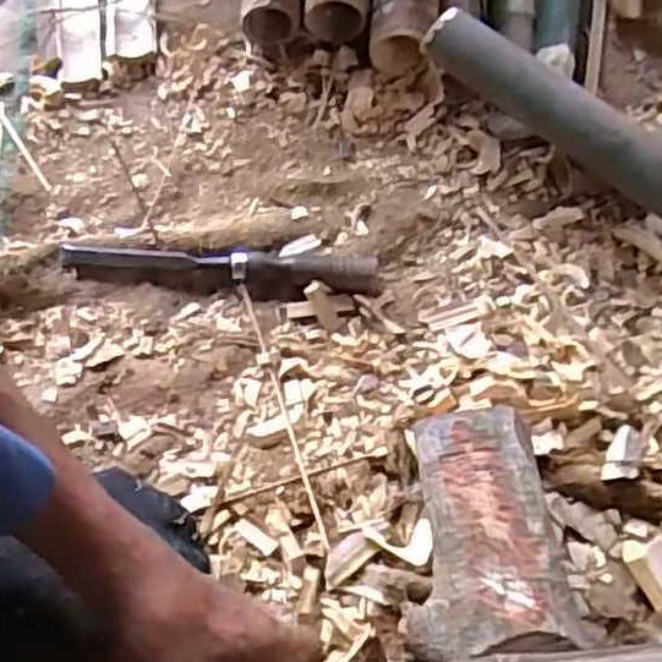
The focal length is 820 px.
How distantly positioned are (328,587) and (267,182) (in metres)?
0.314

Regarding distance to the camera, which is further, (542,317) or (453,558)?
(542,317)

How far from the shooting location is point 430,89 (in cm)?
68.9

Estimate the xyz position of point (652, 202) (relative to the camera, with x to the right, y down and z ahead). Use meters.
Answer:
(0.230, -0.096, 0.629)

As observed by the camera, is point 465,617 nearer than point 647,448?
Yes

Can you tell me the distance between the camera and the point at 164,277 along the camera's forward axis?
2.039 feet

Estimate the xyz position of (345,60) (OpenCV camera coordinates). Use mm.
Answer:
(11, -239, 710)

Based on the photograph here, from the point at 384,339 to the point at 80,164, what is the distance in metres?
0.290

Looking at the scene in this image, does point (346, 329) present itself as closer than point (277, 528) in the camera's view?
No

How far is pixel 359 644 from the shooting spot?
1.732ft

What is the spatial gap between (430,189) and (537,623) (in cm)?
33.0

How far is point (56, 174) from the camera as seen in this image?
2.137 ft

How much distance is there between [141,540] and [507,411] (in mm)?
251

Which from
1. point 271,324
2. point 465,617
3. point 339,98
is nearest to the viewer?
point 465,617

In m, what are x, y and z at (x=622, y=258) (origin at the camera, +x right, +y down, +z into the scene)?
(0.216, -0.058, 0.653)

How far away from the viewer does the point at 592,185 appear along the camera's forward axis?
0.675 m

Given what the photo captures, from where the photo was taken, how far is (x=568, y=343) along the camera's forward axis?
0.621m

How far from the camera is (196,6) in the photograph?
731 millimetres

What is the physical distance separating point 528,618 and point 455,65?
397 millimetres

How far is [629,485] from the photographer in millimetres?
563

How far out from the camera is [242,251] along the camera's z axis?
621 millimetres

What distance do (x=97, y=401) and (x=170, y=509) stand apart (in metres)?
0.099

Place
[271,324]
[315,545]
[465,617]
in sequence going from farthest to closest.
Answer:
[271,324] → [315,545] → [465,617]
